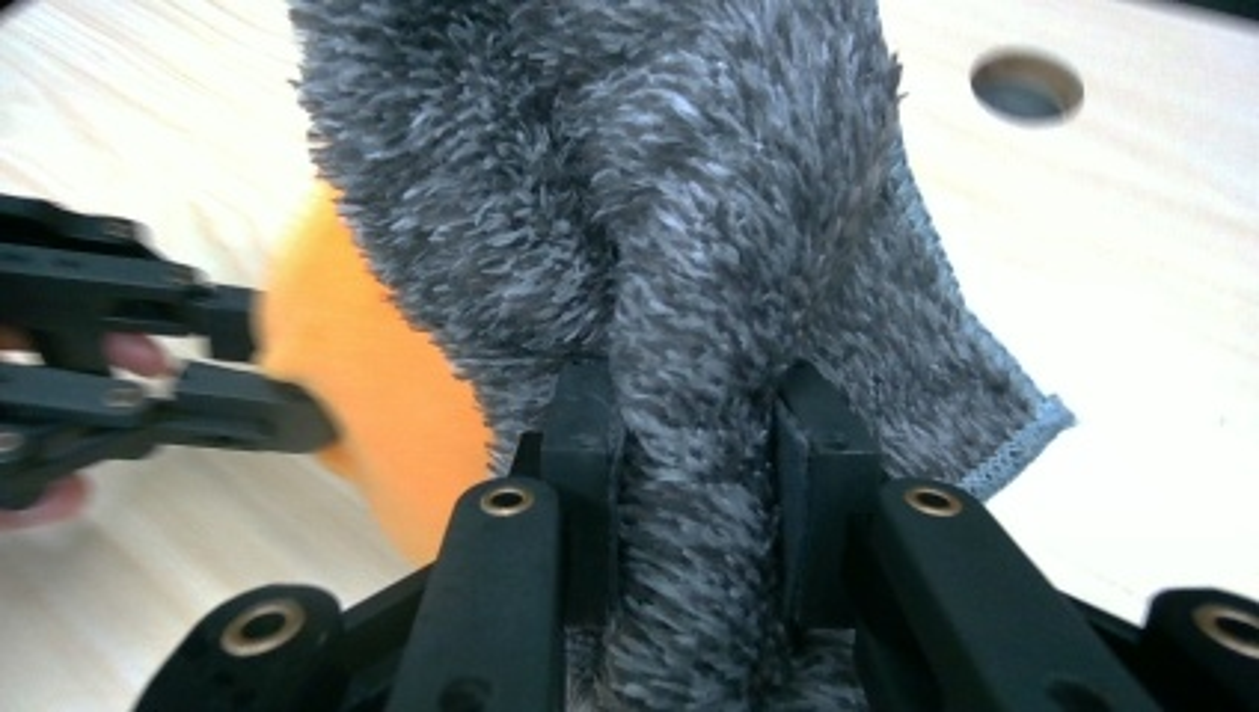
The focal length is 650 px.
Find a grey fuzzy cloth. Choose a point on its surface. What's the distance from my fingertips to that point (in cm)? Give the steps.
Where the fingertips would meet: pixel (679, 393), depth: about 11.2 cm
Grey fuzzy cloth: pixel (613, 164), depth: about 8.3 cm
Forward = object depth - fingertip depth = 8.3 - 11.2 = -2.9 cm
Right of the fingertips: about -1.1 cm
Down from the fingertips: about -3.1 cm
Distance = sqrt(forward^2 + right^2 + down^2) = sqrt((-2.9)^2 + (-1.1)^2 + (-3.1)^2) = 4.4 cm
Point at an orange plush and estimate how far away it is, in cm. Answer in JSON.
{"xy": [342, 348], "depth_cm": 14.8}
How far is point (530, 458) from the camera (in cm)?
8.4
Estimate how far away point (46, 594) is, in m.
0.231
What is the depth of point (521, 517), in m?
0.068
